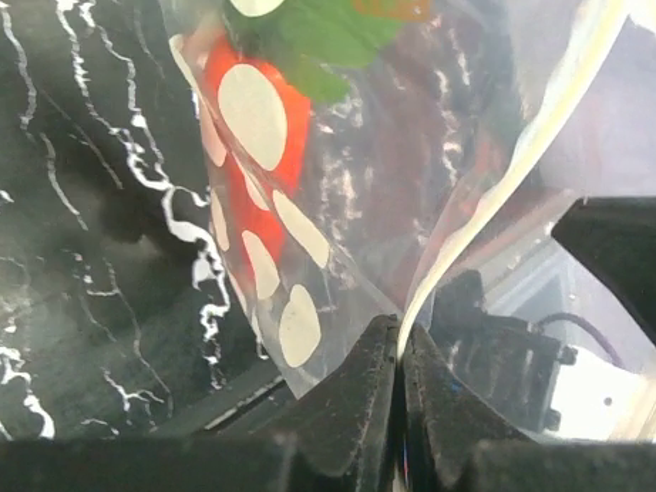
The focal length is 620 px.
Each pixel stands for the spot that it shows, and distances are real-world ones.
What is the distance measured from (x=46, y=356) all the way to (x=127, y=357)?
0.145ft

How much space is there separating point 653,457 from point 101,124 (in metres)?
0.361

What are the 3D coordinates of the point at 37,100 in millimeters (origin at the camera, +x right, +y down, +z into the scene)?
(-145, -74, 333)

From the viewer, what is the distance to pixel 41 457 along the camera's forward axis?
0.116ft

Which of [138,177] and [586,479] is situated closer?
[586,479]

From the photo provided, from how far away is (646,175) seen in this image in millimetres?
164

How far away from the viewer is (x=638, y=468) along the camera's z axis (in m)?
0.031

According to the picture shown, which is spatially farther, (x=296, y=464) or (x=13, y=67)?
(x=13, y=67)

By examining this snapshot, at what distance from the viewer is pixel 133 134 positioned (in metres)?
0.366

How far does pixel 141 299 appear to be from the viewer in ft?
1.241

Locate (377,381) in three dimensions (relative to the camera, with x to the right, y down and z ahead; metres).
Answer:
(0.009, 0.023, 0.104)

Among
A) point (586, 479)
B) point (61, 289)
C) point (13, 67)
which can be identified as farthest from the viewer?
point (61, 289)

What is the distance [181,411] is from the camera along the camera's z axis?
1.321 feet

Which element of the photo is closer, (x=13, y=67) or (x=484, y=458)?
(x=484, y=458)

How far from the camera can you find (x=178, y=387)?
15.74 inches

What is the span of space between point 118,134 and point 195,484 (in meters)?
0.353

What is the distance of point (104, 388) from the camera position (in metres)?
0.370

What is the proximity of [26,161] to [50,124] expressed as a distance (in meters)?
0.023

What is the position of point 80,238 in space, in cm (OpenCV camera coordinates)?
(-13.3, -0.4, 35.3)

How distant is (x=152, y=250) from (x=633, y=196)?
285 millimetres

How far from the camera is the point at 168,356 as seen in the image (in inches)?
15.51

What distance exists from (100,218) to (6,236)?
47 millimetres

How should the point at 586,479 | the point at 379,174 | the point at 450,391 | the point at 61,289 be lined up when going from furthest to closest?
the point at 61,289 → the point at 379,174 → the point at 450,391 → the point at 586,479
